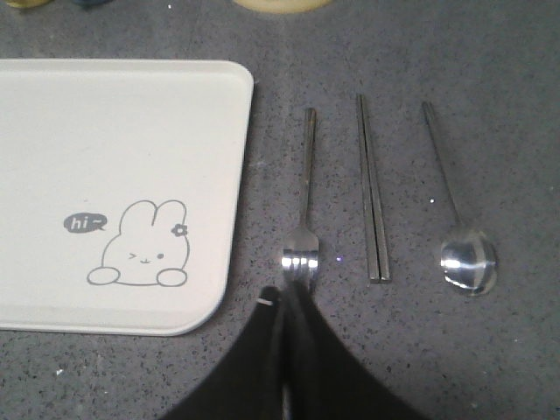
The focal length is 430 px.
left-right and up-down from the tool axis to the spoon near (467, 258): right by 4.9 inches and down by 2.7 inches
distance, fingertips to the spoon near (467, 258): 8.4 inches
